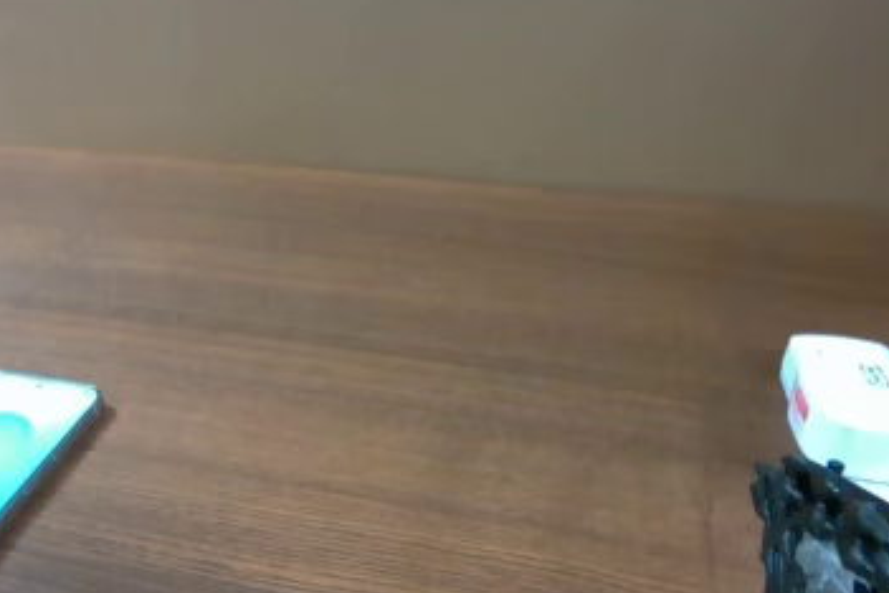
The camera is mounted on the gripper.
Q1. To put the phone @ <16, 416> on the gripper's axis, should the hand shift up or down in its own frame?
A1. down

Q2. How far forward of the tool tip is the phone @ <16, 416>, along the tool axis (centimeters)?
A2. 22.9

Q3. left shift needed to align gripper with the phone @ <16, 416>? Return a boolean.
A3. true

